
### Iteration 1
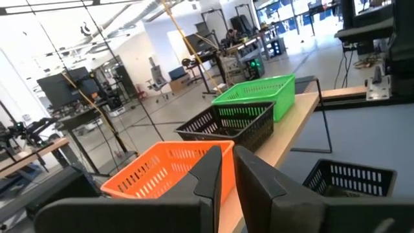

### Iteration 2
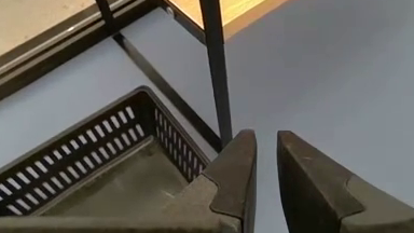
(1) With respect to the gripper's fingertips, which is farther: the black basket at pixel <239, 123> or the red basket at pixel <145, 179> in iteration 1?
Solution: The black basket.
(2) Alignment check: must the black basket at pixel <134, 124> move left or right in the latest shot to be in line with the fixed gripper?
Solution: Right.
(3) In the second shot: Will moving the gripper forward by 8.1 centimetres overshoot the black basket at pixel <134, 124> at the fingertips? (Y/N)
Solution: N.
